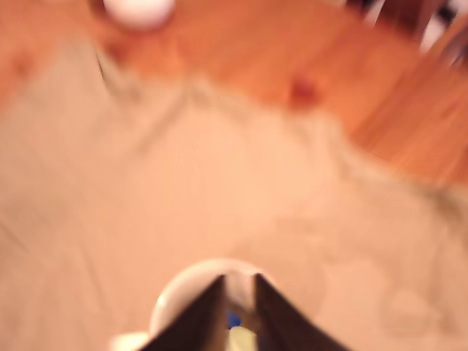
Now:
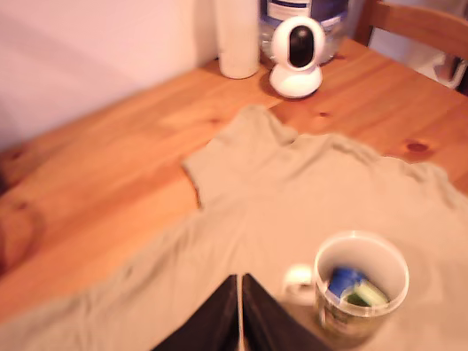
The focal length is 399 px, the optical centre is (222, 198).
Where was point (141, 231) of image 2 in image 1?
out of view
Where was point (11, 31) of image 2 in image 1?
out of view
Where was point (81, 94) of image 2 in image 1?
out of view
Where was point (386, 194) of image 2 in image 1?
[265, 165]
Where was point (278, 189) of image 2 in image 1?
[117, 173]
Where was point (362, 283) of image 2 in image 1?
[230, 331]
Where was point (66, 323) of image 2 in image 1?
out of view
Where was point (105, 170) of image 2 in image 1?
out of view
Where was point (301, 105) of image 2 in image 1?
[150, 37]
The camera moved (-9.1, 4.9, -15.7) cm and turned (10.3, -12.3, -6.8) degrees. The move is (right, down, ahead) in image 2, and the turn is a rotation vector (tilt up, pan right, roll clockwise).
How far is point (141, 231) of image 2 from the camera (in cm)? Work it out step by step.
Same point in image 1: out of view, so can't triangulate
Depth ≈ 50.3 cm
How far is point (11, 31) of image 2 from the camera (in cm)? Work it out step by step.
Same point in image 1: out of view, so can't triangulate
Depth ≈ 52.8 cm
